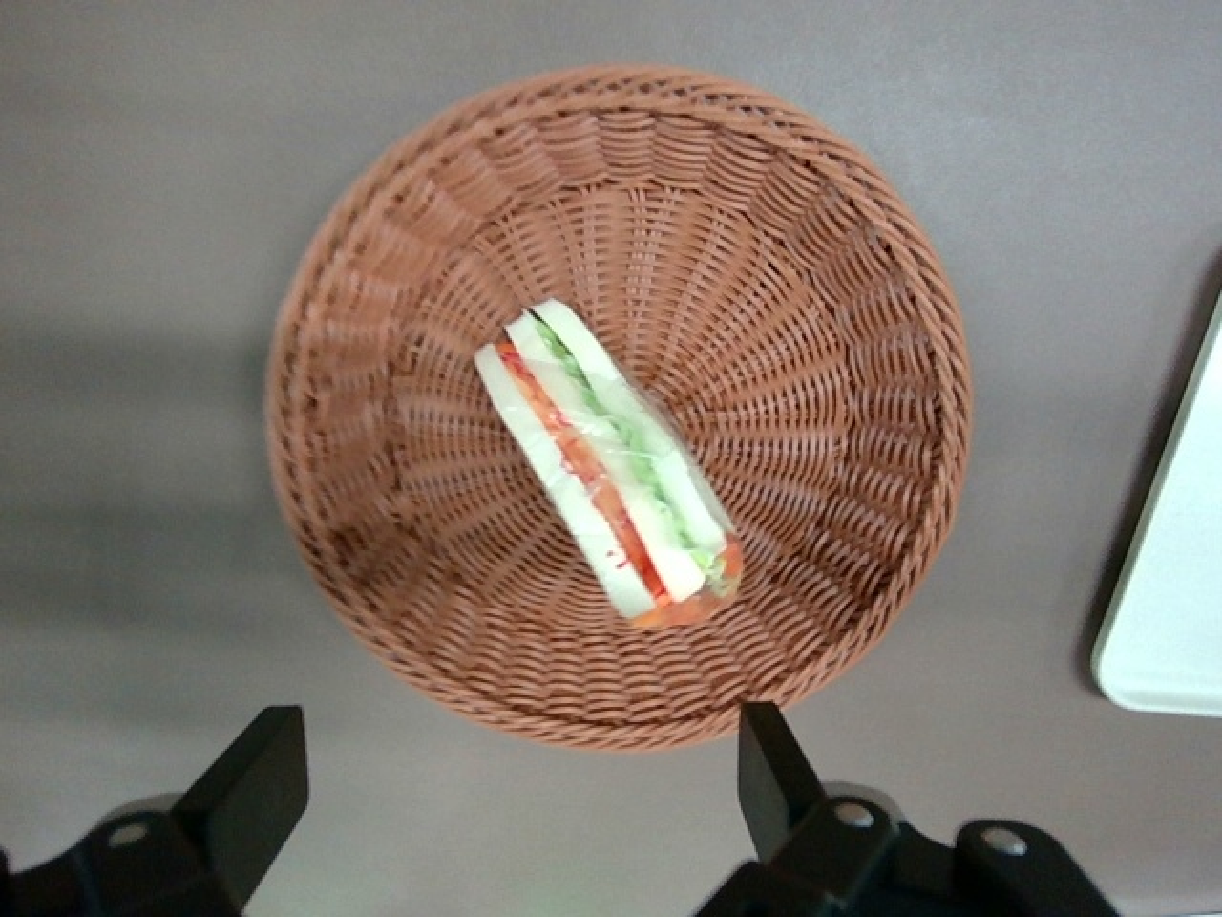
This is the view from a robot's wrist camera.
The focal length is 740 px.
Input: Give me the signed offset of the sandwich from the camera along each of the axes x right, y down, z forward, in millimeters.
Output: -3, -1, 265
